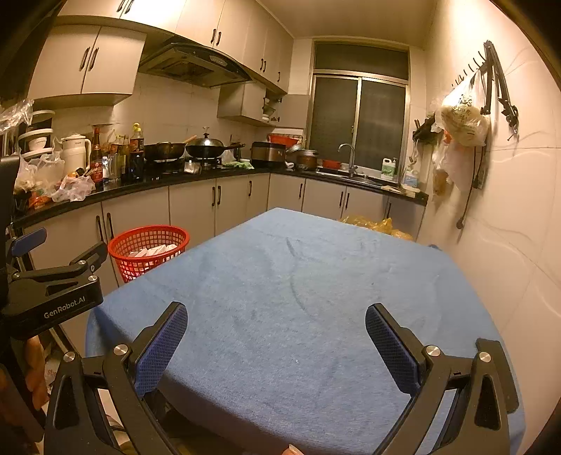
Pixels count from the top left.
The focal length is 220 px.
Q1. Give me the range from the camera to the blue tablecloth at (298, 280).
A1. It's 14.8 in away.

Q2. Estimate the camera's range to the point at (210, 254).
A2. Maybe 16.6 in.

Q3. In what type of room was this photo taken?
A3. A kitchen.

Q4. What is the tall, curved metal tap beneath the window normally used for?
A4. It is normally used to dispense water into a sink.

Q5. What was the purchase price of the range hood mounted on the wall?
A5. The photo does not show what the range hood cost, so its price cannot be determined.

